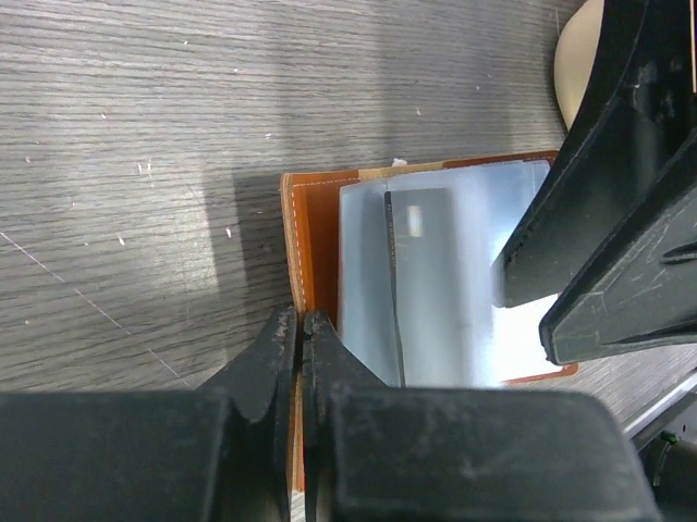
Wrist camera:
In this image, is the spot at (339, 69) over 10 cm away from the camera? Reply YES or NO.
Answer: YES
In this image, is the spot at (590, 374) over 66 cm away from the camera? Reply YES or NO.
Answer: NO
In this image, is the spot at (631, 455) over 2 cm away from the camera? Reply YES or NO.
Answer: YES
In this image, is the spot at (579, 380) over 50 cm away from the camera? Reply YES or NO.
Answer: NO
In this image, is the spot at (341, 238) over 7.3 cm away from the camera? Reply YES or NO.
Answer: YES
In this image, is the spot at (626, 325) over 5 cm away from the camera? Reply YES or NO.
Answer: YES
